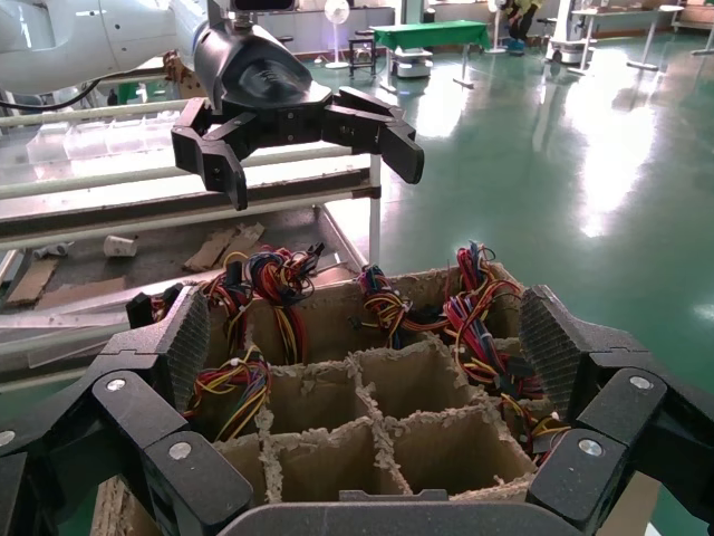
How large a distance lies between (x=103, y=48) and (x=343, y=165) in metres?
0.740

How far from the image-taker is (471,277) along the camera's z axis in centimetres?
51.7

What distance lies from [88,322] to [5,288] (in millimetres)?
463

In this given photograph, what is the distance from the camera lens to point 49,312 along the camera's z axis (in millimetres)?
1331

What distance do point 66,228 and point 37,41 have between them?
637 millimetres

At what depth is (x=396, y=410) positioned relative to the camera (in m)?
0.491

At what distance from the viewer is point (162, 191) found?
1114mm

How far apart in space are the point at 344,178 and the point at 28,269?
3.766ft

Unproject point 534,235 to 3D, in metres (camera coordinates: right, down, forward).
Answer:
(0.957, -0.177, 2.684)

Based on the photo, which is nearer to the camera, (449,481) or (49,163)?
(449,481)

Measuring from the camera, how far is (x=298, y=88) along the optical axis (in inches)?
14.01

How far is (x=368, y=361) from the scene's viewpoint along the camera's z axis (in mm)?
457

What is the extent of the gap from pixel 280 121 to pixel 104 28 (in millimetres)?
292

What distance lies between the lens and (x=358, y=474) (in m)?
0.396

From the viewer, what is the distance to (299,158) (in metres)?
1.169

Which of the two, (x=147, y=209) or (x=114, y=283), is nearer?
(x=147, y=209)

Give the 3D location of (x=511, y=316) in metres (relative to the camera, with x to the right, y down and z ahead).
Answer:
(0.159, 0.050, 0.511)

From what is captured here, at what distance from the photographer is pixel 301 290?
0.494 meters

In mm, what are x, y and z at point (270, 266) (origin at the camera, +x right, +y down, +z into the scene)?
(-87, -2, 482)

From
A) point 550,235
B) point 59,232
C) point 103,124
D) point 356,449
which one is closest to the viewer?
point 356,449

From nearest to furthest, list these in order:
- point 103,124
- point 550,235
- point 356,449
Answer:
point 356,449
point 103,124
point 550,235

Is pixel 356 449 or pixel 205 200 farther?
pixel 205 200

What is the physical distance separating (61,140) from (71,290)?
0.449 m
